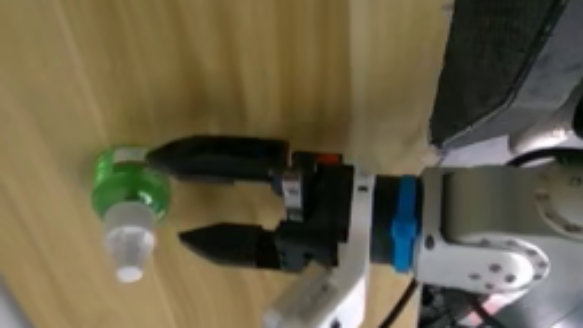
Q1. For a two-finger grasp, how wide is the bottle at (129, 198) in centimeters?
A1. 4.4 cm

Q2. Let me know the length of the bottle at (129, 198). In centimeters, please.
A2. 6.7 cm

